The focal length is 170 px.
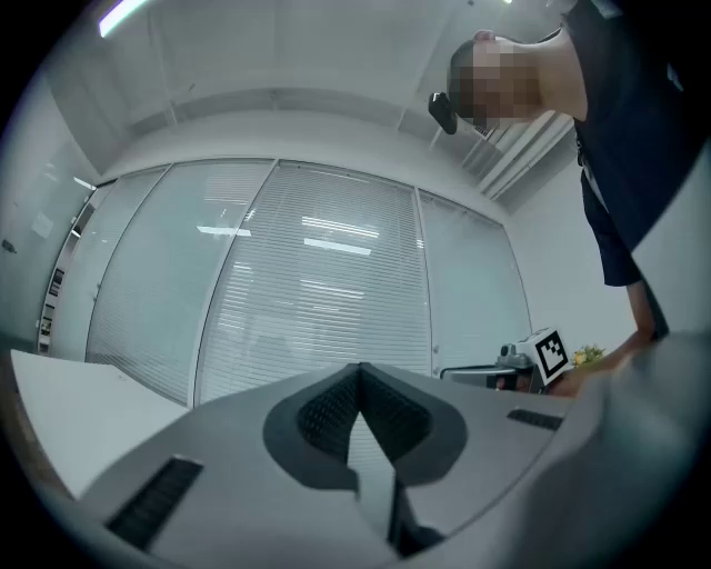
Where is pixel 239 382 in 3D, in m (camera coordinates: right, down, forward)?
(-0.474, 0.404, 0.550)

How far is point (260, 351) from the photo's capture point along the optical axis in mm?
606

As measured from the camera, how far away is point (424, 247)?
2.902 feet

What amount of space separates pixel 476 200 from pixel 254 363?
1.949m

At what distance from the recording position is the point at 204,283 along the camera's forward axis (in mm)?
632

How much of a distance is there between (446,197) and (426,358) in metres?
1.142

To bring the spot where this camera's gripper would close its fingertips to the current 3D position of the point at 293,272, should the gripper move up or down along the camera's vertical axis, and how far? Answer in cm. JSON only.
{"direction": "up", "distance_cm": 11.1}

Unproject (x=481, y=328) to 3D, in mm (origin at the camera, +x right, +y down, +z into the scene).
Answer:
(698, 237, 768)

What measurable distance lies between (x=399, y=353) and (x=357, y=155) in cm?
137.9

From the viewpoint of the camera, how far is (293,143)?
1040mm

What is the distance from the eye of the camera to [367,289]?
2.479 feet

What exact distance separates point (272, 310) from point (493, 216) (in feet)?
6.050

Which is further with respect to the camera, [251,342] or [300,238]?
[300,238]

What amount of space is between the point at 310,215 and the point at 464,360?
110.6cm

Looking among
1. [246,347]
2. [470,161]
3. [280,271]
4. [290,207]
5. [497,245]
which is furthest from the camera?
[470,161]

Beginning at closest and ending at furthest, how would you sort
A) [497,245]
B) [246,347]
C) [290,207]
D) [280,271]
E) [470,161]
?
[246,347], [280,271], [290,207], [497,245], [470,161]

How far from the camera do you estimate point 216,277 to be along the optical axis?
25.44 inches

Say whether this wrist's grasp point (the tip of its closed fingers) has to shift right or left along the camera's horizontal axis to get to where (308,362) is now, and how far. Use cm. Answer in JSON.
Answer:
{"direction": "left", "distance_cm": 19.1}

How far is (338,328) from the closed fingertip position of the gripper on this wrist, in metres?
0.587

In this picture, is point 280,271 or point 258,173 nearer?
point 280,271

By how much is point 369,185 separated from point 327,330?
95.9 centimetres

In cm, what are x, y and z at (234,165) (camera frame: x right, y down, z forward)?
(-87.7, -88.6, 90.8)

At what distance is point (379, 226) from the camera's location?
0.903m

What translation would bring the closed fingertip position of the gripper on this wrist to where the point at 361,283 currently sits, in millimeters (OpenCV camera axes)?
(26, -60, 653)

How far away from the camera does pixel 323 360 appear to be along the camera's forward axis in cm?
62.4

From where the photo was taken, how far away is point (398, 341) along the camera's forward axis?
68.7cm

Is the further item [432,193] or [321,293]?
[432,193]
